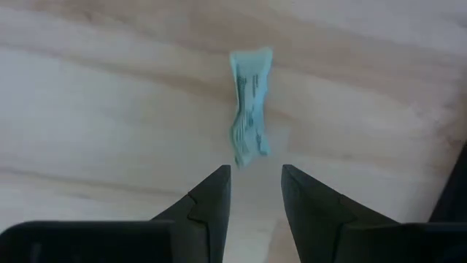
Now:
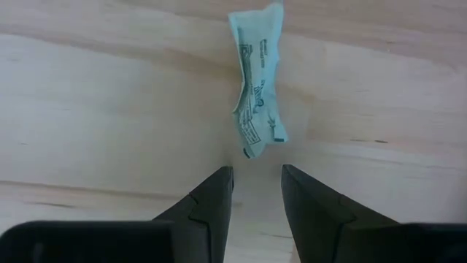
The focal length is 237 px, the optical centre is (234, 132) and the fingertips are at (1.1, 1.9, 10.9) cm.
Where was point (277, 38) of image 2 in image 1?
[266, 74]
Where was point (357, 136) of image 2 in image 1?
[329, 151]
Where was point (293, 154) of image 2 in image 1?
[275, 164]
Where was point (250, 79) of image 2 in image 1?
[244, 104]
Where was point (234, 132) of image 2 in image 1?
[228, 145]
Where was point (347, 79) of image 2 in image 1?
[323, 106]
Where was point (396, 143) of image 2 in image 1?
[361, 158]
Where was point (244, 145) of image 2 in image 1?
[236, 155]
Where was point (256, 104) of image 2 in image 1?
[247, 123]
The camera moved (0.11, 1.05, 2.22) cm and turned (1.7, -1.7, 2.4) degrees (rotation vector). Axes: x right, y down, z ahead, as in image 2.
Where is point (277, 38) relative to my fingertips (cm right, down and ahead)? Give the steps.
Same point in image 1: (266, 74)
Lens distortion: small
Corrected for the turn = (266, 74) rotated by (-1.7, 1.7, -2.4) degrees = (271, 80)
Parallax in y = 80 - 38 = 42 px
Pixels from centre = 80 - 132 = -52 px
Depth = (focal length * move down - pixels from centre * move ahead) / parallax = (237 * 1.05 - (-52) * 2.22) / 42 = (248.85 - (-115.44)) / 42 = 364.29 / 42 = 8.7 cm
Right of the camera = (x - centre x) * depth / focal length = (277 - 234) * 8.7 / 237 = 1.6 cm
Down from the camera = (y - centre y) * depth / focal length = (38 - 132) * 8.7 / 237 = -3.5 cm
From the fingertips = (right, down, depth) - fingertips = (1.6, -3.5, 8.7) - (1.1, 1.9, 10.9) = (0.5, -5.4, -2.2) cm
Is that point where the fingertips would close? no
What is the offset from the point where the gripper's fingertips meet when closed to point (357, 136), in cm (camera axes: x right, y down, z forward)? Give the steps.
Same point in image 1: (329, 151)
Lens distortion: small
Corrected for the turn = (329, 151) rotated by (-1.7, 1.7, -2.4) degrees = (338, 154)
Parallax in x = 338 - 357 = -19 px
Pixels from centre = 338 - 234 = 104 px
Depth = (focal length * move right - pixels from centre * move ahead) / parallax = (237 * 0.11 - 104 * 2.22) / (-19) = (26.07 - 230.88) / (-19) = -204.81 / (-19) = 10.8 cm
Right of the camera = (x - centre x) * depth / focal length = (357 - 234) * 10.8 / 237 = 5.6 cm
Down from the camera = (y - centre y) * depth / focal length = (136 - 132) * 10.8 / 237 = 0.2 cm
From the fingertips = (right, down, depth) - fingertips = (5.6, 0.2, 10.8) - (1.1, 1.9, 10.9) = (4.5, -1.7, -0.1) cm
Is that point where the fingertips would close? maybe
